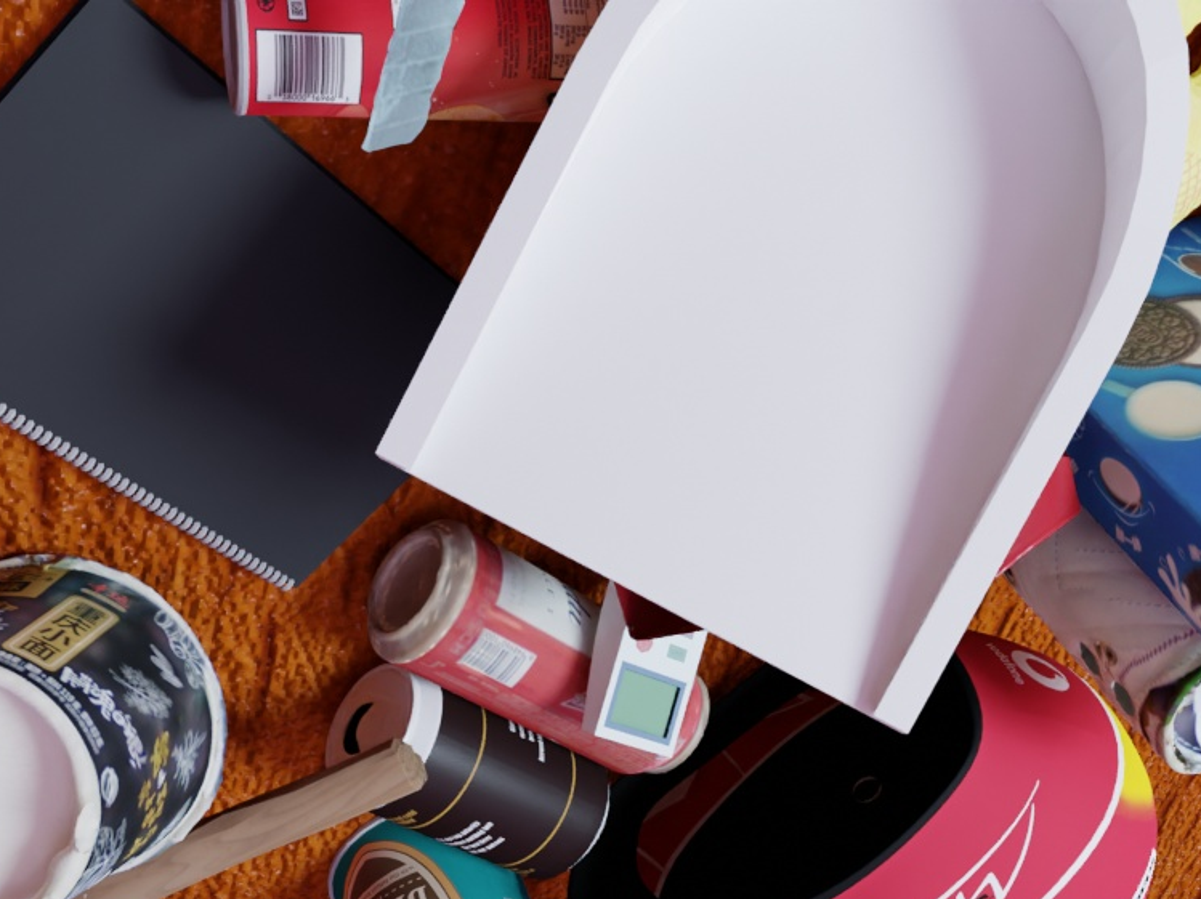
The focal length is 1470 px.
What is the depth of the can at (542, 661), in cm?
67.2
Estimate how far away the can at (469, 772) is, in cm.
69.9
